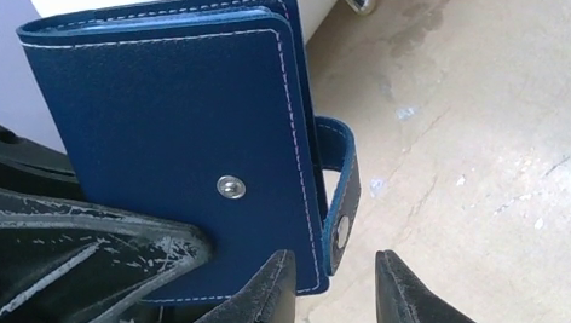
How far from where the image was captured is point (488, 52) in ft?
1.34

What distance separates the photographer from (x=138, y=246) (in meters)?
0.17

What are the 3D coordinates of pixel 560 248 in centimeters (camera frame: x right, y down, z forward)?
(18.4, 5.8, 33.1)

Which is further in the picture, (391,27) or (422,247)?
(391,27)

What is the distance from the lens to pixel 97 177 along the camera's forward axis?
0.17m

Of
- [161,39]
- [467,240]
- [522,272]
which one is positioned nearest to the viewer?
[161,39]

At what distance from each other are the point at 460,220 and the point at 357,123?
14.7cm

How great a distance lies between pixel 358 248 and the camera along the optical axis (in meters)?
0.46

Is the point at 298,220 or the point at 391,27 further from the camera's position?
the point at 391,27

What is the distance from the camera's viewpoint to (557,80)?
1.187ft

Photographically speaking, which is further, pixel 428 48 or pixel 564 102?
pixel 428 48

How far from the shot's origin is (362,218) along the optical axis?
0.47 meters

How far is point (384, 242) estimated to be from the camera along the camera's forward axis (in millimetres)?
440

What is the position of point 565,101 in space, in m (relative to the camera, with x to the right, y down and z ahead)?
(0.196, -0.043, 0.354)

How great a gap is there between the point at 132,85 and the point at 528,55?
12.92 inches

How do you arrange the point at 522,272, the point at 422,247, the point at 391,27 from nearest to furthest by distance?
the point at 522,272, the point at 422,247, the point at 391,27

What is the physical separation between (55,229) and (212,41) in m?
0.08

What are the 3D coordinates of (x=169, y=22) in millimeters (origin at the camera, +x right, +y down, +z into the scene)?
(-30, -36, 144)

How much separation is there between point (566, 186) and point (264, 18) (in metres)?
0.28

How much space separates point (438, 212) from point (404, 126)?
0.09 meters

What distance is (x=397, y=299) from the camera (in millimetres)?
100

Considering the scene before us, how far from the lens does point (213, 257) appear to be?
0.595ft

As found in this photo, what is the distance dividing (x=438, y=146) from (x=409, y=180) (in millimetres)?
38
